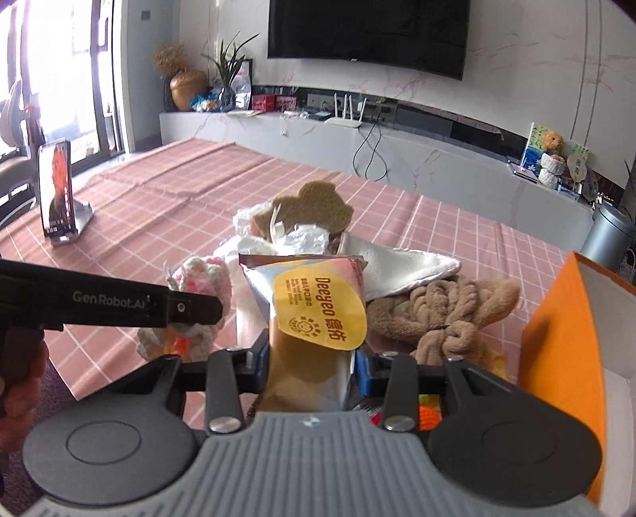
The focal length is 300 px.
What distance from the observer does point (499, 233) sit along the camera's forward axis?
444 mm

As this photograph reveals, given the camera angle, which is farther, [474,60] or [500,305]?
[474,60]

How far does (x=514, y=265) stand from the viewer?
0.373 metres

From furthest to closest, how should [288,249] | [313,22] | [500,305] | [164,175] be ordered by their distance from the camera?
[313,22] → [164,175] → [288,249] → [500,305]

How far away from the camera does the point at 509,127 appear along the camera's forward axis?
1.196 meters

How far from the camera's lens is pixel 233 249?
0.897 ft

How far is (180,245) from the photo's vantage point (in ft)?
1.191

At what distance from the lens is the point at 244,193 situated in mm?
491

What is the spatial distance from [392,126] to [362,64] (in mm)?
415

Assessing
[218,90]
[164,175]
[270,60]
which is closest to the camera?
[164,175]

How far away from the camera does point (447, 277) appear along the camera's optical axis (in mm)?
270

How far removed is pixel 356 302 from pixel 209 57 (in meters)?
2.310

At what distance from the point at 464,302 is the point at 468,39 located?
1600 millimetres

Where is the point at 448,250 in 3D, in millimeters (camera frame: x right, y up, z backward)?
(189, 25, -389)

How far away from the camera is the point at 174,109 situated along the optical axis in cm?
197.8

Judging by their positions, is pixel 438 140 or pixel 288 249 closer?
pixel 288 249

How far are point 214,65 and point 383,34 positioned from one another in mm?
1342

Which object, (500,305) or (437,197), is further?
(437,197)

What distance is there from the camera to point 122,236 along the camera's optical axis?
375 millimetres

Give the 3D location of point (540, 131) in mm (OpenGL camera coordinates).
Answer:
(1173, 707, -1088)

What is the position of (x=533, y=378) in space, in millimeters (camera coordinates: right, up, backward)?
(188, -95, -192)

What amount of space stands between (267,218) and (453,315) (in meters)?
0.214

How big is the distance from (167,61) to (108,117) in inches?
29.32
